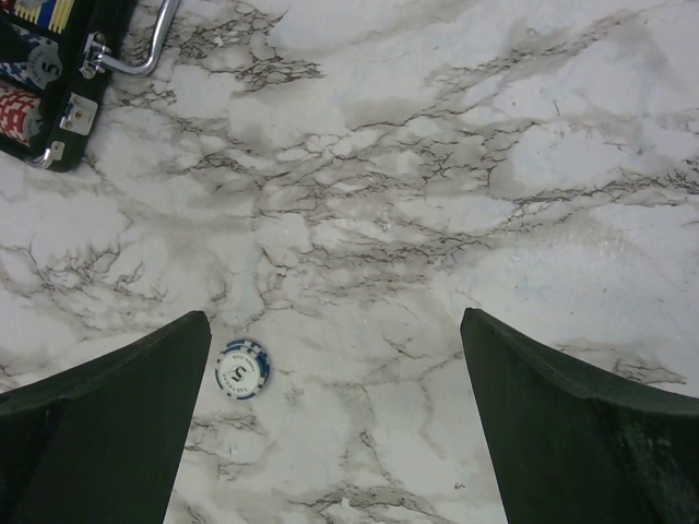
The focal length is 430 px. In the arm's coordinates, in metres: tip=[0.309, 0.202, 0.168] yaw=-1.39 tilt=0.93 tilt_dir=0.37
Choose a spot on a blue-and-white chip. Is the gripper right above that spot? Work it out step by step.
Blue-and-white chip: pixel (244, 368)
Where the gripper would land: (398, 299)
Gap right in the picture ≈ -0.115 m
Gap up in the picture ≈ -0.050 m
Picture right, in the arm's axes = (cos(yaw), sin(yaw)) = (cos(-1.39), sin(-1.39)) = (0.180, -0.984)
Picture up, in the arm's axes = (-sin(yaw), cos(yaw)) = (0.984, 0.180)
Move = gap right * picture right + gap up * picture up = -0.115 * (0.180, -0.984) + (-0.050) * (0.984, 0.180) = (-0.070, 0.104) m
New position = tip + move = (0.309, 0.202) + (-0.070, 0.104) = (0.239, 0.306) m
Distance to move = sqrt((-0.070)^2 + 0.104^2) = 0.125 m
Lined up (within 0.02 m)? 0.125 >= 0.02, so no
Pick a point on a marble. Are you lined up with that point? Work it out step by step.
Marble: pixel (331, 175)
Where the gripper would land: (398, 299)
Gap right in the picture ≈ -0.047 m
Gap up in the picture ≈ 0.090 m
Picture right, in the arm's axes = (cos(yaw), sin(yaw)) = (cos(-1.39), sin(-1.39)) = (0.180, -0.984)
Picture up, in the arm's axes = (-sin(yaw), cos(yaw)) = (0.984, 0.180)
Move = gap right * picture right + gap up * picture up = -0.047 * (0.180, -0.984) + 0.090 * (0.984, 0.180) = (0.080, 0.062) m
New position = tip + move = (0.309, 0.202) + (0.080, 0.062) = (0.389, 0.264) m
Distance to move = sqrt(0.080^2 + 0.062^2) = 0.101 m
Lined up (within 0.02 m)? 0.101 >= 0.02, so no
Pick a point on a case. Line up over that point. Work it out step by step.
Case: pixel (59, 44)
Where the gripper would land: (398, 299)
Gap right in the picture ≈ -0.240 m
Gap up in the picture ≈ 0.191 m
Picture right, in the arm's axes = (cos(yaw), sin(yaw)) = (cos(-1.39), sin(-1.39)) = (0.180, -0.984)
Picture up, in the arm's axes = (-sin(yaw), cos(yaw)) = (0.984, 0.180)
Move = gap right * picture right + gap up * picture up = -0.240 * (0.180, -0.984) + 0.191 * (0.984, 0.180) = (0.145, 0.271) m
New position = tip + move = (0.309, 0.202) + (0.145, 0.271) = (0.454, 0.473) m
Distance to move = sqrt(0.145^2 + 0.271^2) = 0.307 m
Lined up already (within 0.02 m)? 0.307 >= 0.02, so no
